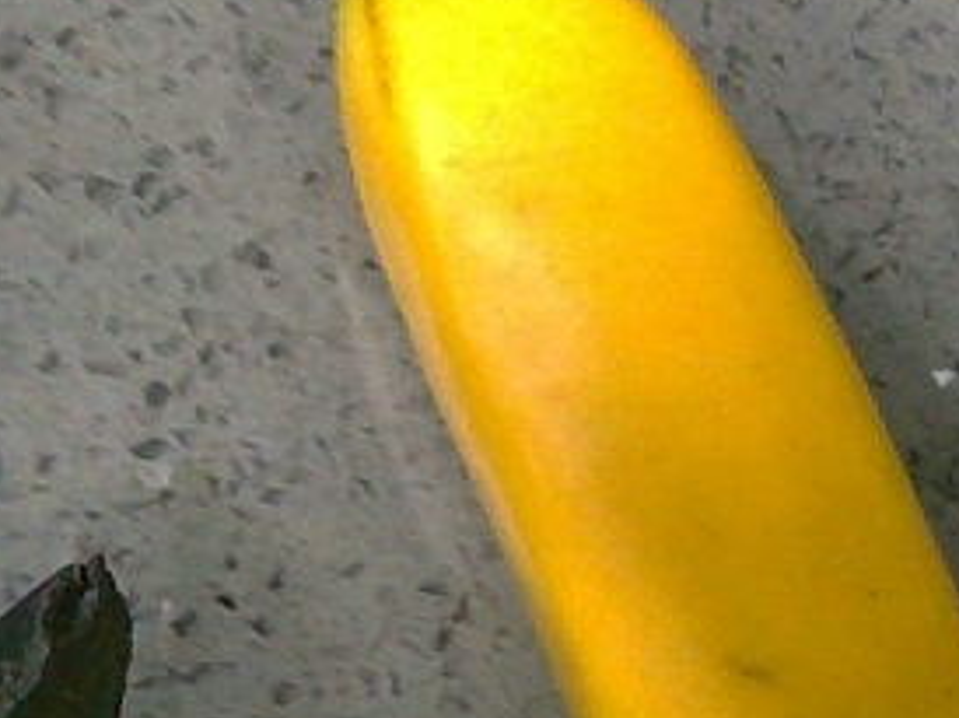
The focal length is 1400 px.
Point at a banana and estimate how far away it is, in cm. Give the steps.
Pixel: (761, 642)
Opposite edges: (509, 551), (885, 427)
Span in pixels = √((885 − 509)² + (551 − 427)²) = 396 px
True span ≈ 3.2 cm
Depth = focal length × true span / span in pixels = 1400 × 3.2 / 396 = 11.3 cm
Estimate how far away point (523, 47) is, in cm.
11.6
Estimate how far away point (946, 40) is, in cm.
16.0
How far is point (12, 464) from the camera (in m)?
0.129
